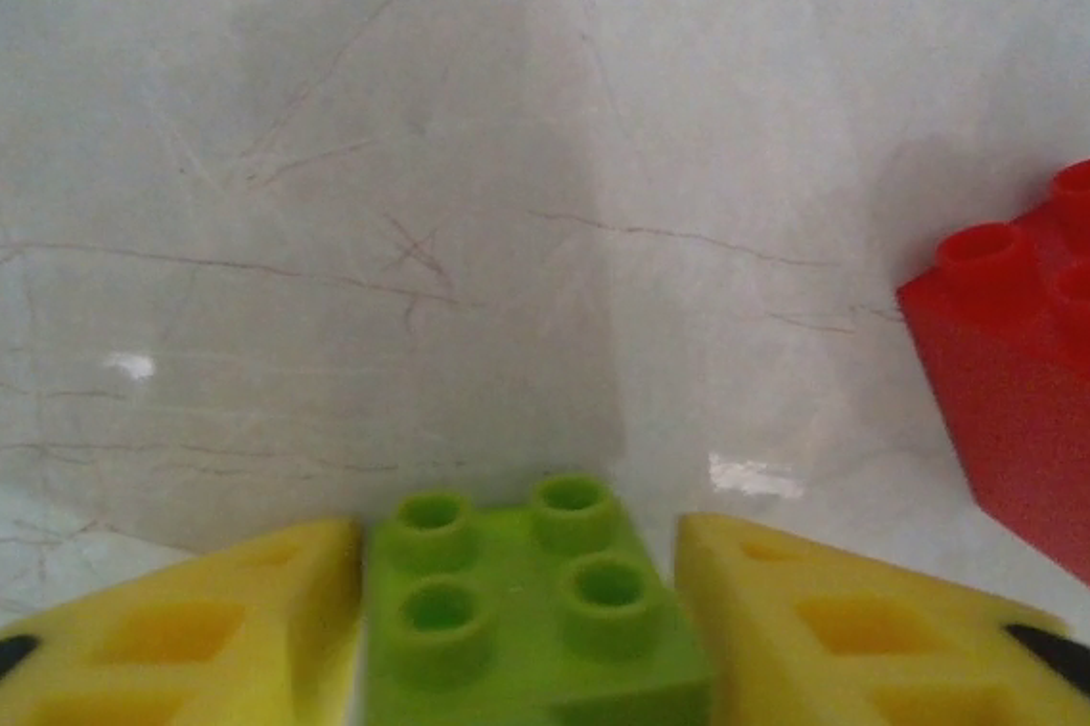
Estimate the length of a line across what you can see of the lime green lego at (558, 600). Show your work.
True span ≈ 3.1 cm
Endpoints: (364, 600), (675, 600)
Span in pixels = 675 − 364 = 311 px
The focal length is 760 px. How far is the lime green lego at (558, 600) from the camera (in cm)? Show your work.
Depth = focal length × true span / span in pixels = 760 × 3.1 / 311 = 7.6 cm
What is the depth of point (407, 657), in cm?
6.7
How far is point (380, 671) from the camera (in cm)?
6.9
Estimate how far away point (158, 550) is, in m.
0.088
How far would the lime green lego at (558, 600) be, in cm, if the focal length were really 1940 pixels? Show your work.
Depth = focal length × true span / span in pixels = 1940 × 3.1 / 311 = 19.3 cm
